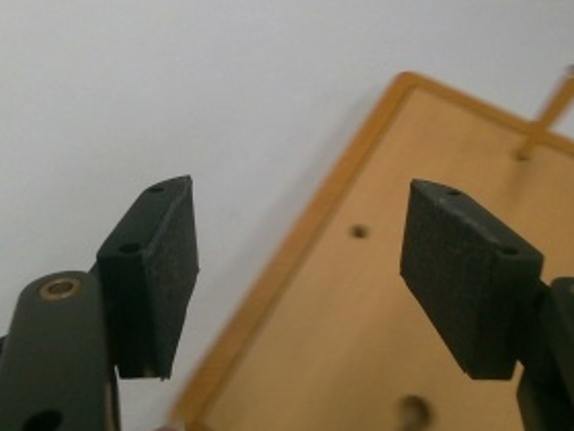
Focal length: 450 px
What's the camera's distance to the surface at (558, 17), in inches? The camera is 9.9 in from the surface at (558, 17).
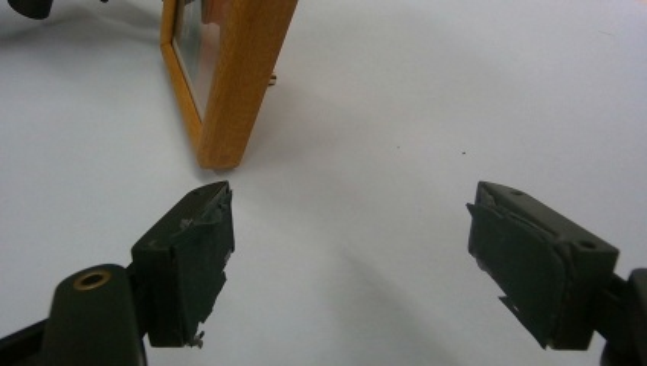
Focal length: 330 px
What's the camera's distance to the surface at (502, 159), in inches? The camera is 7.2 in from the surface at (502, 159).
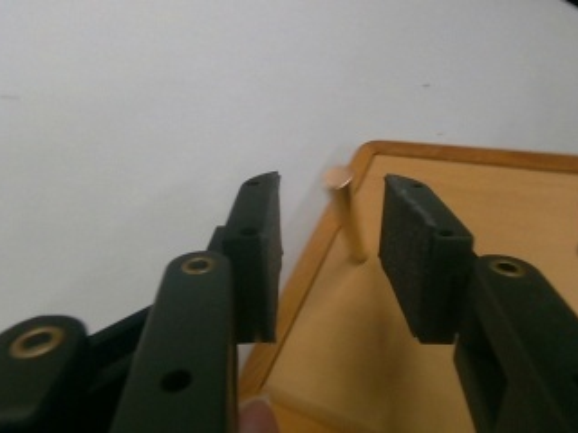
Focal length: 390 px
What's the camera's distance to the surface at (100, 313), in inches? The camera is 5.2 in from the surface at (100, 313).
